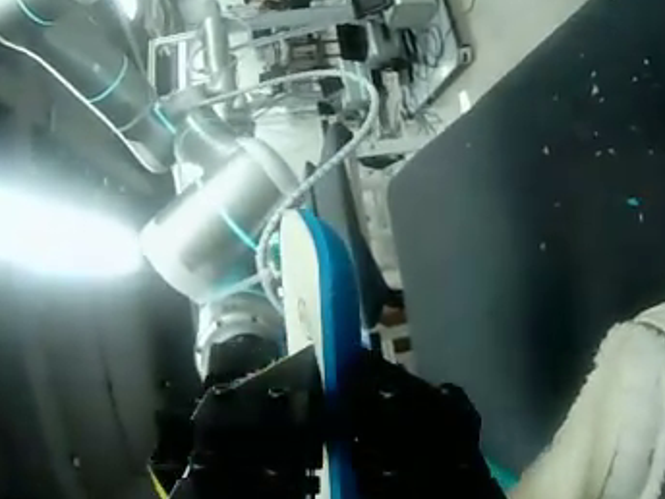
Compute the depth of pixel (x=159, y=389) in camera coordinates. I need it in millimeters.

5164 mm

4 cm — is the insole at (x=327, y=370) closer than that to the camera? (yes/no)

no

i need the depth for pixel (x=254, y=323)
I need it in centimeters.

36.2 cm

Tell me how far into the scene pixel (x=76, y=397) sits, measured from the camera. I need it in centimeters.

312.8 cm

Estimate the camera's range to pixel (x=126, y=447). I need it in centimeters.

389.7 cm

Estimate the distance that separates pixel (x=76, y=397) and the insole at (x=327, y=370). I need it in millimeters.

4120 mm

